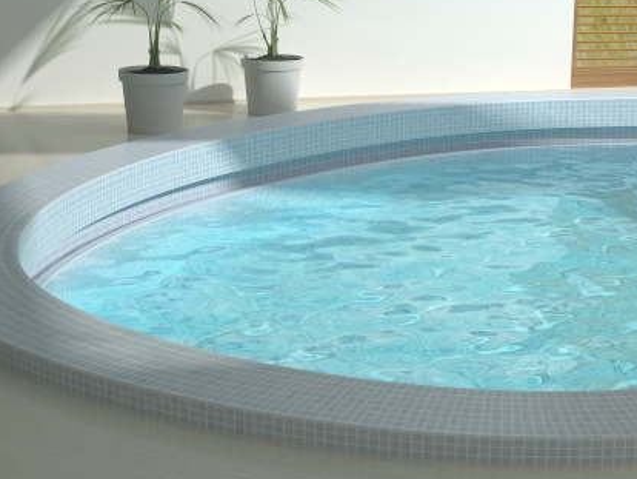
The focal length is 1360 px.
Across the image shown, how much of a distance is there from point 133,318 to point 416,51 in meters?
4.63

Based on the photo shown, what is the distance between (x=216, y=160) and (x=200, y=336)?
7.89 ft

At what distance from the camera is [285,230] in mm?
7166

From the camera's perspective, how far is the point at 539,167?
8778 mm

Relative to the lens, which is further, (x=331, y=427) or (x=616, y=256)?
(x=616, y=256)

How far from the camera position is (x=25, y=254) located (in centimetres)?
583

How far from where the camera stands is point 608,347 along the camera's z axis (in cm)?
536

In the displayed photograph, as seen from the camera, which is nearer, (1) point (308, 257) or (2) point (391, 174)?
(1) point (308, 257)

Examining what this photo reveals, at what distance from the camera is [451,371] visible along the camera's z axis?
5108 millimetres

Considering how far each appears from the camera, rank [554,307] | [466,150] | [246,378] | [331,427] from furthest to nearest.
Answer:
[466,150]
[554,307]
[246,378]
[331,427]

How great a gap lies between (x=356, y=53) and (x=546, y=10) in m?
1.52

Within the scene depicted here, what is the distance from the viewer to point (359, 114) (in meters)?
8.64

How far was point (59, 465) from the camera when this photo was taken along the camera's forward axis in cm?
372

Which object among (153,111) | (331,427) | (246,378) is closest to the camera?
(331,427)

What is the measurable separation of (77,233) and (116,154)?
0.64 meters

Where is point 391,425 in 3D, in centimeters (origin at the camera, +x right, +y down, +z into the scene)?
(20, 51, 374)

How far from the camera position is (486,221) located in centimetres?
737

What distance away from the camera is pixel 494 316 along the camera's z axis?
5.75 metres

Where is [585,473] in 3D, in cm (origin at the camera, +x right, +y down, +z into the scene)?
(71, 63, 361)

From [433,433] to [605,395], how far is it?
23.1 inches

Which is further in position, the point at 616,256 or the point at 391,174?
the point at 391,174

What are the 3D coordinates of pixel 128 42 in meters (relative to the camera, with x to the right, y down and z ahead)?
(-1.24, -1.30, 9.22)

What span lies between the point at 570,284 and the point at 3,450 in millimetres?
3124
